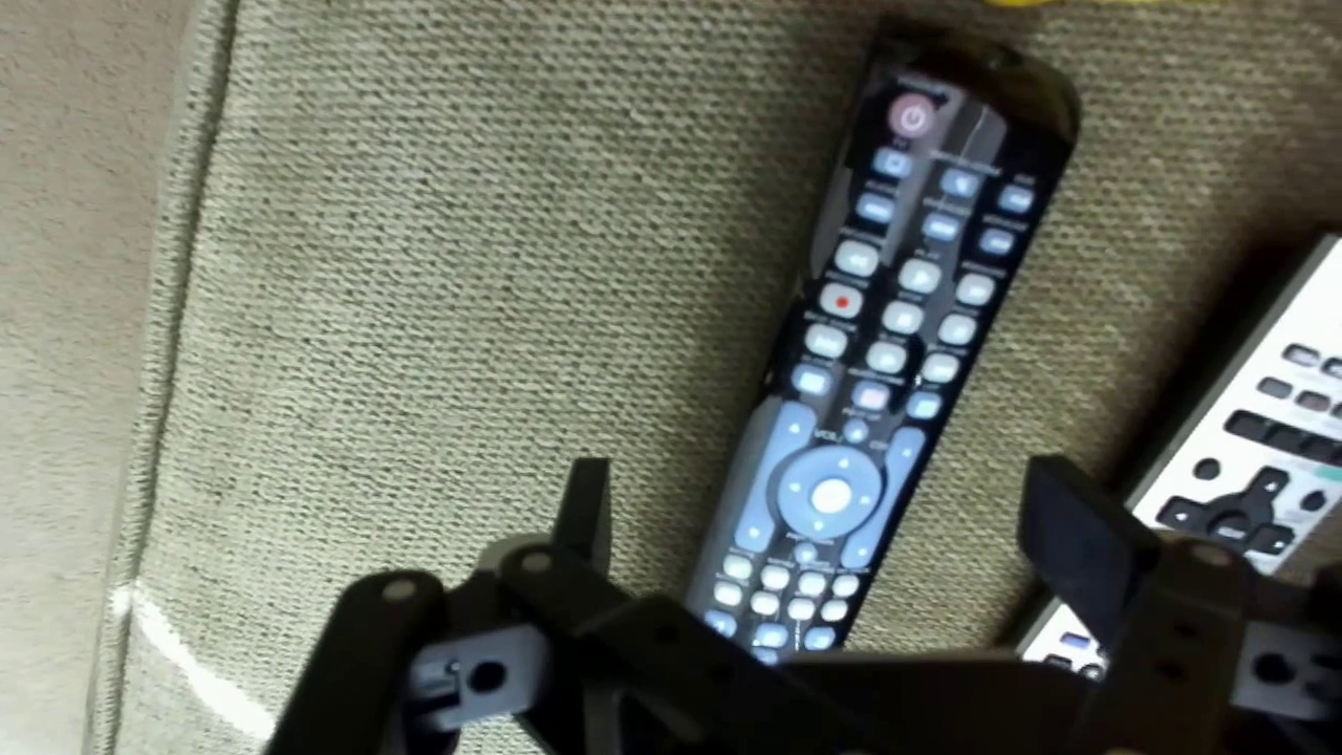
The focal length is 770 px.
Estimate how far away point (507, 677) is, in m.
0.12
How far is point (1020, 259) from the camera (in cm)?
16.6
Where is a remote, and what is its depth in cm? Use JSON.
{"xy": [967, 111], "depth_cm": 15.2}
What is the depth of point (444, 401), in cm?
19.9
